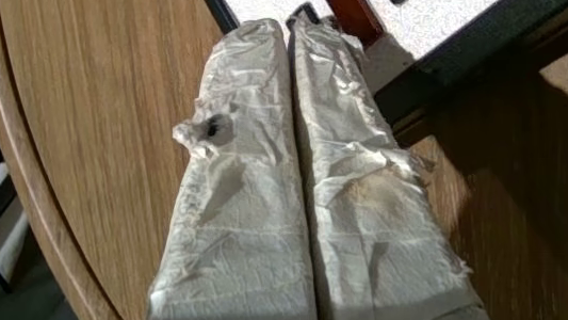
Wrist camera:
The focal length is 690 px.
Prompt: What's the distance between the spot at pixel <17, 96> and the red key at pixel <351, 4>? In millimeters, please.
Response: 205 millimeters

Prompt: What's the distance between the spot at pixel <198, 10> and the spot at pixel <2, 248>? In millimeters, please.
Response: 369 millimeters

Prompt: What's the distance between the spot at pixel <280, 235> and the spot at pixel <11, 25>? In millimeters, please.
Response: 236 millimeters

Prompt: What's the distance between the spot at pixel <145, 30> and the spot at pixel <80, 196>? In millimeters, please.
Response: 85 millimeters

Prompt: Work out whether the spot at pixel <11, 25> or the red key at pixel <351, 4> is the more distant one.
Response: the spot at pixel <11, 25>

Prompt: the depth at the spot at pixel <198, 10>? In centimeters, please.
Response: 20 centimeters

